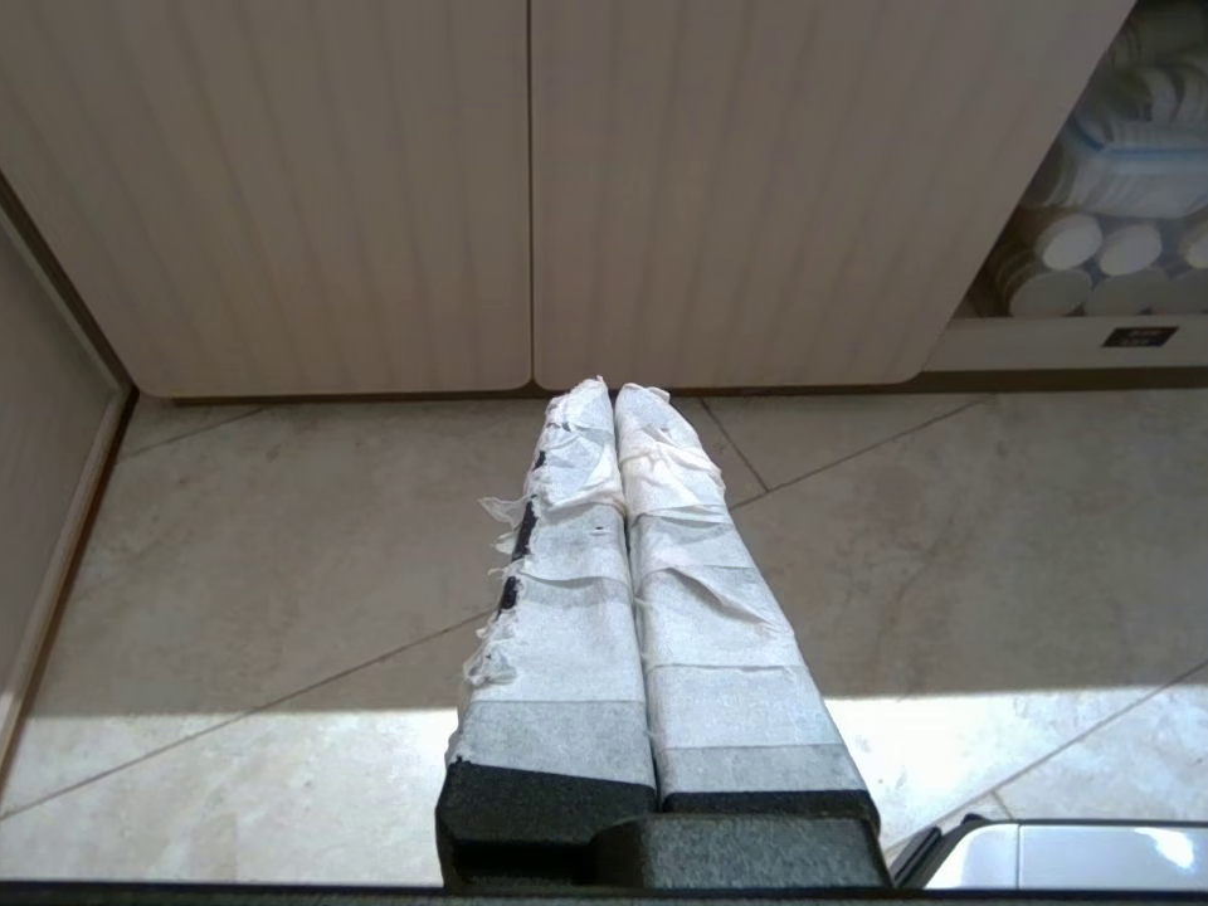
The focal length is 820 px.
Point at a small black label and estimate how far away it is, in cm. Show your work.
Position in the image: (1131, 337)
Opposite edges: (1107, 337), (1170, 337)
Size in the image = 1170 − 1107 = 63 px
Real size ≈ 7.1 cm
Distance from the camera = focal length × real size ÷ size in the image = 820 × 7.1 ÷ 63 = 92.4 cm
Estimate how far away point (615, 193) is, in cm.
69.4
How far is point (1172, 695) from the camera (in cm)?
76.8
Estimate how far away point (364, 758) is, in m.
0.73
